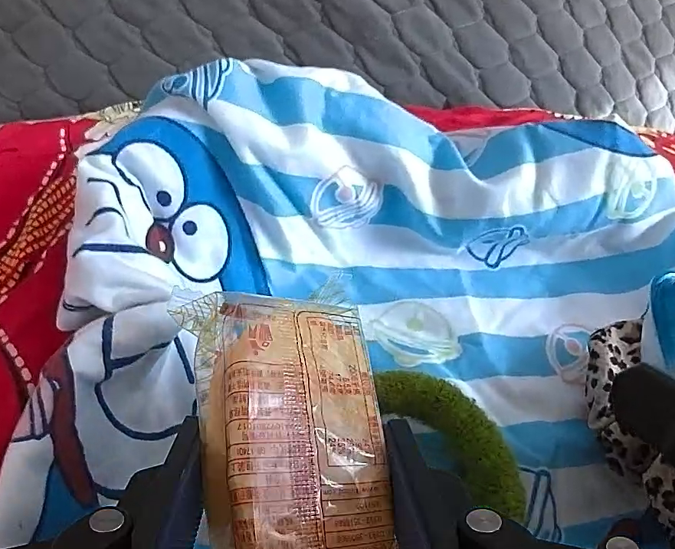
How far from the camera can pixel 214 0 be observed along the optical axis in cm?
36.8

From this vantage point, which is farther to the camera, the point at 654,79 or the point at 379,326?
the point at 654,79

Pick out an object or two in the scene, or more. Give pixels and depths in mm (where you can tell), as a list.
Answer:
- leopard-print scrunchie (599, 372): 169 mm
- green ring (462, 426)
- cake (301, 457): 95 mm

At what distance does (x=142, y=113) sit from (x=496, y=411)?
0.639ft

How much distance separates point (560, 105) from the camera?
0.480m

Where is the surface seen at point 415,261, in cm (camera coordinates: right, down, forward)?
(3.9, -0.6, 23.1)

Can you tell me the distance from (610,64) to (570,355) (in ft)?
1.475

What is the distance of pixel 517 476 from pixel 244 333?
101 millimetres

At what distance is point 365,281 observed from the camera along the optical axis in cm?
22.5

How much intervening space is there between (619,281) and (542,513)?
14.3cm

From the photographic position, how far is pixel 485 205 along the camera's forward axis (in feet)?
0.689

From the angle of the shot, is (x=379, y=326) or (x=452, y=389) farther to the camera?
(x=379, y=326)

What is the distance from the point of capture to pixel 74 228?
15.6 centimetres

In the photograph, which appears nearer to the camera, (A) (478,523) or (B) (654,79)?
(A) (478,523)

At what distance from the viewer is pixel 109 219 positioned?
0.498 feet

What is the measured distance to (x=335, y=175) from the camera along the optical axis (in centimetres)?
20.4

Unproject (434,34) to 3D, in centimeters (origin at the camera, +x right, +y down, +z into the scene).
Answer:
(9.9, -23.7, 41.9)

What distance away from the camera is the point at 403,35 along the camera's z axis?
1.359 feet
